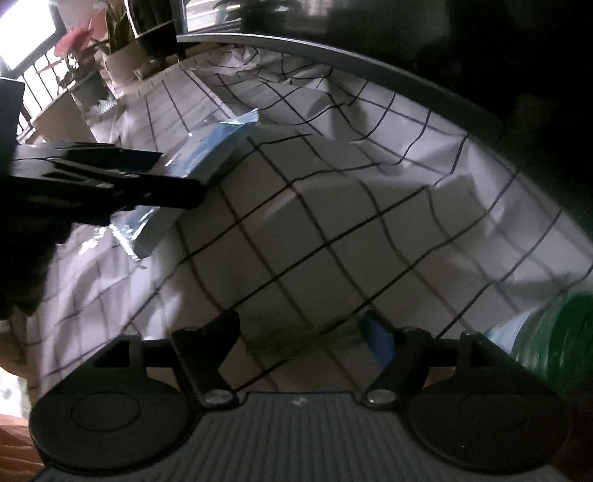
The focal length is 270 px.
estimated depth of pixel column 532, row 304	133 mm
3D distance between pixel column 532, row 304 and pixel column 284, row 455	183 mm
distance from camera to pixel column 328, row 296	170 mm
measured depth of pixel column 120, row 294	202 mm
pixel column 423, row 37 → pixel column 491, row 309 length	168 mm
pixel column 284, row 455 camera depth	40 mm
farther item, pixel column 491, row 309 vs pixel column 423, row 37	pixel column 491, row 309
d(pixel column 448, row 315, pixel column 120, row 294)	251 mm
